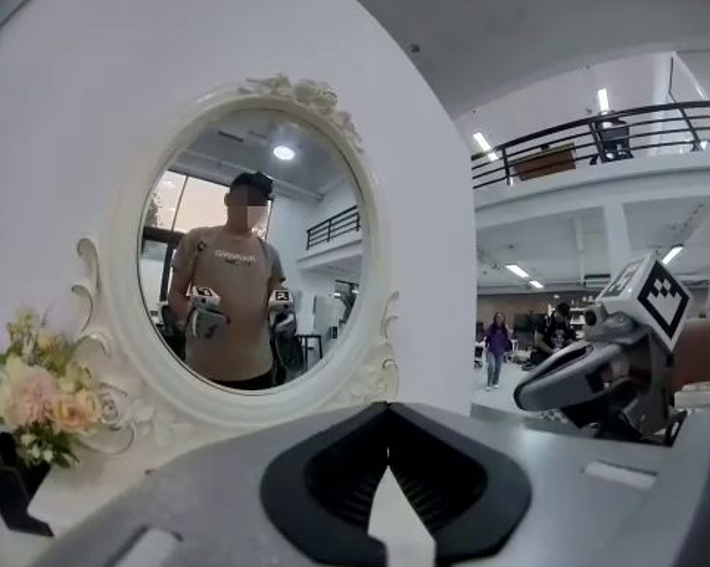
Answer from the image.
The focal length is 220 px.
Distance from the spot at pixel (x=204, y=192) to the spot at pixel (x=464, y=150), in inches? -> 51.1 inches
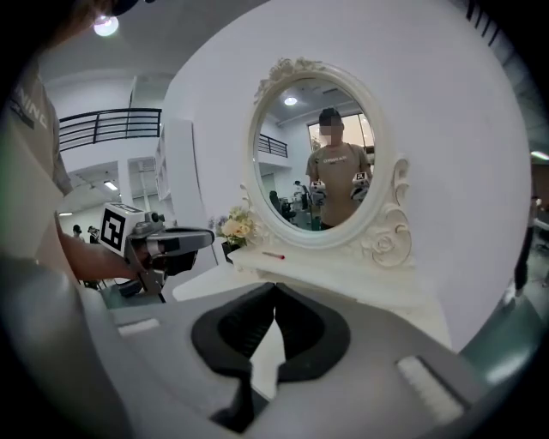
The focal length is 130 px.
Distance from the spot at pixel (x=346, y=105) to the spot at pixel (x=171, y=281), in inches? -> 60.0 inches
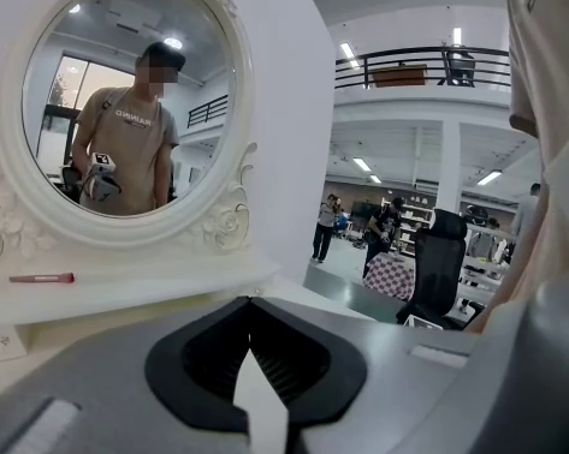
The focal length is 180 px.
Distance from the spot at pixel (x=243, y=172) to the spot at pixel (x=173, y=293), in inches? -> 13.5 inches
